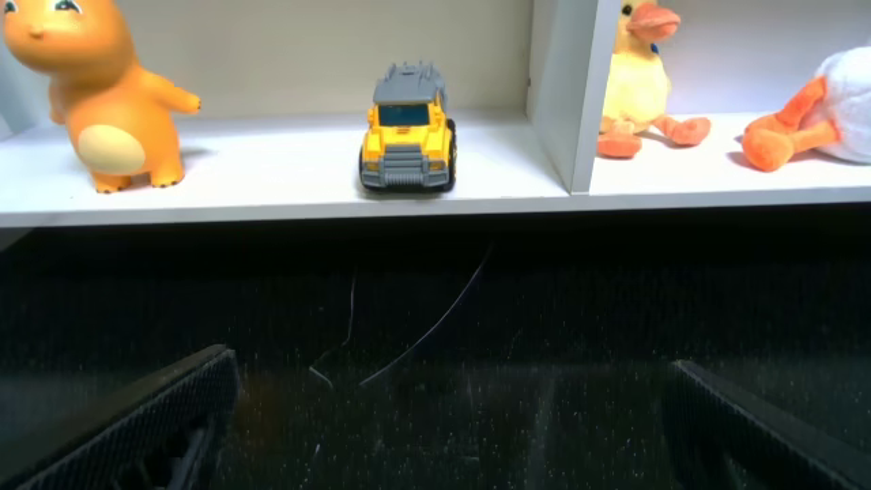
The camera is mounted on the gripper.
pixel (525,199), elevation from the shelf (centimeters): 0.0
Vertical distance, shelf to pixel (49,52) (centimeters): 9.9
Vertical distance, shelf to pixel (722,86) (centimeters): 1.8
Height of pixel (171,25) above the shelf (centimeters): 8.9
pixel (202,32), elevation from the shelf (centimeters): 8.1
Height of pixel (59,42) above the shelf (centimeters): 10.4
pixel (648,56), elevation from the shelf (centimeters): 6.3
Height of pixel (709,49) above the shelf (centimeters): 5.1
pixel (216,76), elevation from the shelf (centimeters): 4.1
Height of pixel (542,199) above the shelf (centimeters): 0.0
